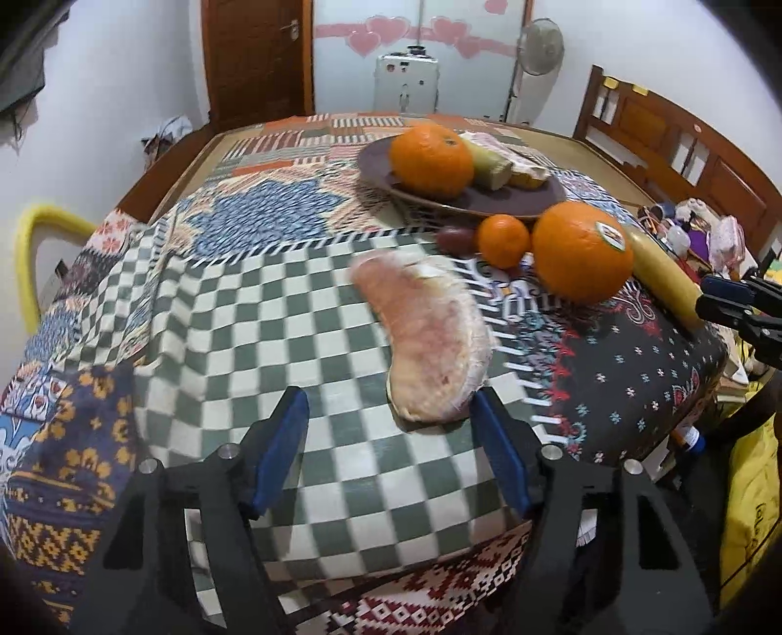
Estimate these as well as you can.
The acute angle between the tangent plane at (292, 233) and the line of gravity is 90 deg.
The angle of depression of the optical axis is 50 deg.
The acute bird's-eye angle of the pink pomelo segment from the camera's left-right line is 73 deg.
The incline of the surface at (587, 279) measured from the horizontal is 86 deg.
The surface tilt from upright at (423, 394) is 61 deg.
